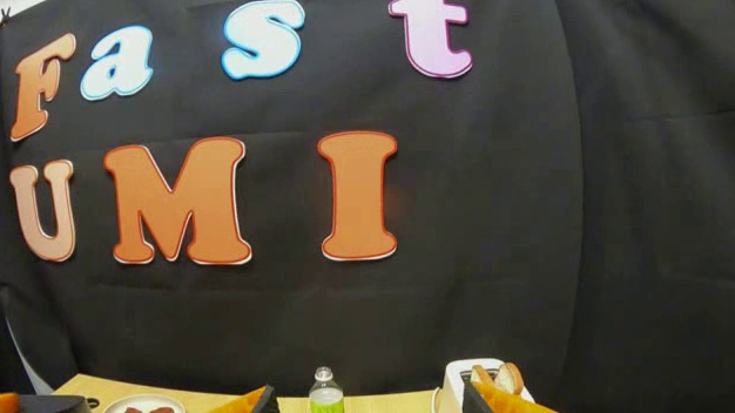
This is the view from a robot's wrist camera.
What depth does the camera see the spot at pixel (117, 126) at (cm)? 76.1
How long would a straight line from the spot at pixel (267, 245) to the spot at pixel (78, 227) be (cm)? 54.7
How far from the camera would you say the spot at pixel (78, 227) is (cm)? 77.3
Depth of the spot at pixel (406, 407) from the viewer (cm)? 71.6
